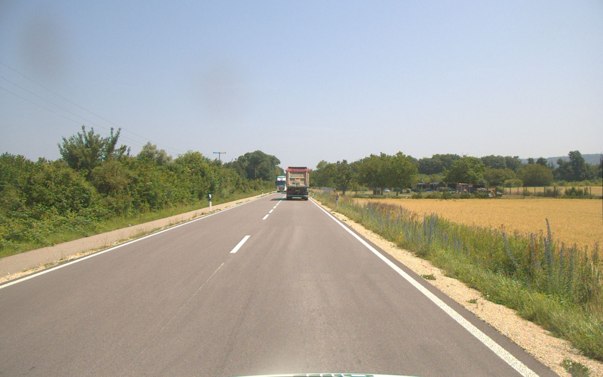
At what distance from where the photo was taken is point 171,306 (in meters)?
6.53

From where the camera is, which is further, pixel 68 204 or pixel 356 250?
pixel 68 204

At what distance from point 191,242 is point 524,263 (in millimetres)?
9099

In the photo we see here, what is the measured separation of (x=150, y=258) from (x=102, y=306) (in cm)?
473

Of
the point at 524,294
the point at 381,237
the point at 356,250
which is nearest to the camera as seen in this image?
the point at 524,294

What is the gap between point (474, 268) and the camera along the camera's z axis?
9484mm

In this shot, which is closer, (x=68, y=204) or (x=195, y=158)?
(x=68, y=204)

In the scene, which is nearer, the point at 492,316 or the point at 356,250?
the point at 492,316

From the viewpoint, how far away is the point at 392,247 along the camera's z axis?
13.9 m

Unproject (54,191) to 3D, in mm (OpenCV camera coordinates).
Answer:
(-10920, 262, 21985)

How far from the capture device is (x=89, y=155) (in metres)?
38.6

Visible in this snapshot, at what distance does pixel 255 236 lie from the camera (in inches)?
618

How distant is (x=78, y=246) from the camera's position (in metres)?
16.3

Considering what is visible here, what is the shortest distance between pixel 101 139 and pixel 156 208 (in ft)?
30.3

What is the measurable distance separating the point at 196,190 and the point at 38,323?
4248 centimetres

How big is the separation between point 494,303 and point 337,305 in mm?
2390

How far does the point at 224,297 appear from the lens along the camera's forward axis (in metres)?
7.02

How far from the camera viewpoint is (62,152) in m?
38.8

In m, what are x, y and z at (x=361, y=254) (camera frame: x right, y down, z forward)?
(1.28, 1.52, 11.69)

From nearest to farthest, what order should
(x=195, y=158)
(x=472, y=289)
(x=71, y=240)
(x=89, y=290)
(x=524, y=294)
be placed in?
(x=524, y=294), (x=89, y=290), (x=472, y=289), (x=71, y=240), (x=195, y=158)

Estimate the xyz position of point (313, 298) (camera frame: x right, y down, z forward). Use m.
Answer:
(0.10, 1.50, 7.10)

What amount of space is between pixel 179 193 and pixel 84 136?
8395mm

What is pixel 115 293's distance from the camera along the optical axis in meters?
7.42
